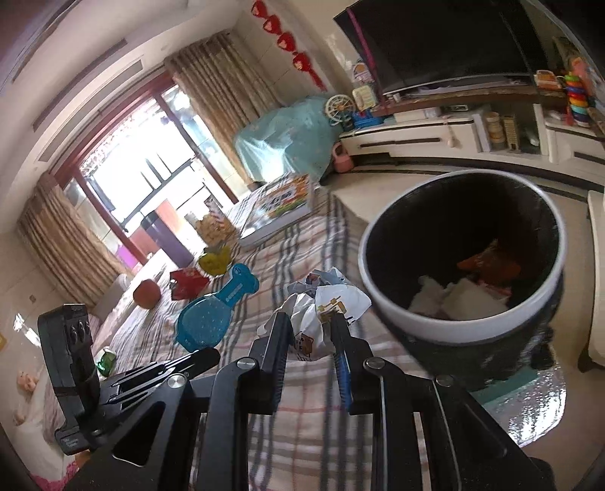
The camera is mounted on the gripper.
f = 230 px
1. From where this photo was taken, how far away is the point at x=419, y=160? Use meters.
Approximately 1.303 meters.
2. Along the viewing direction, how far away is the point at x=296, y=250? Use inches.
The point at x=296, y=250 sits about 13.1 inches away.
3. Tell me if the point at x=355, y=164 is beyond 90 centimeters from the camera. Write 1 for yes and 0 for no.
1
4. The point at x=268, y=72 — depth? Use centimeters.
Roughly 215.4 centimeters.
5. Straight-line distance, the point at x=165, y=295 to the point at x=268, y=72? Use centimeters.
287.6 centimeters or so.
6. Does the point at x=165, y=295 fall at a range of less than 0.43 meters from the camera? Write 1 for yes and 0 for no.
0
